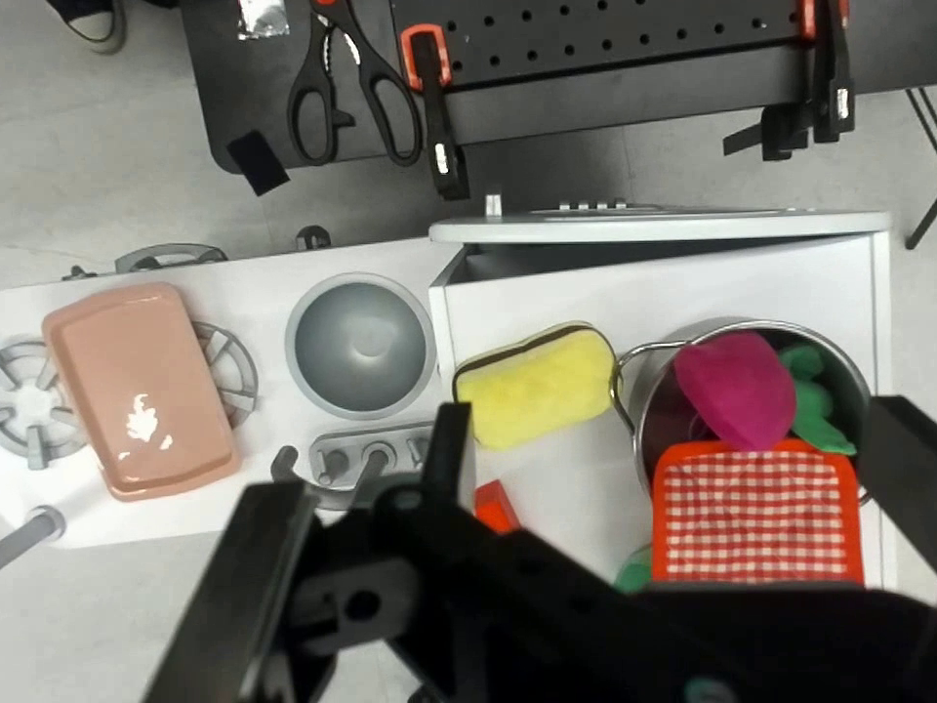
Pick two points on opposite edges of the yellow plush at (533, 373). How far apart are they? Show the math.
True span: about 5.0 cm
Edge pixels: (521, 341), (556, 432)
Apparent span = sqrt((556 - 521)^2 + (432 - 341)^2) = 97 px
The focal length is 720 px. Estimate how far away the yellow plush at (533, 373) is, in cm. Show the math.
Distance = focal length * true span / apparent span = 720 * 5.0 / 97 = 37.1 cm
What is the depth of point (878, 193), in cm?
117.9
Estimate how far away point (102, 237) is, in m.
1.188
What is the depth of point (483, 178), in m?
1.172
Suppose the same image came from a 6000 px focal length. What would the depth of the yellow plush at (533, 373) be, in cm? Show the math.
Distance = focal length * true span / apparent span = 6000 * 5.0 / 97 = 309.3 cm
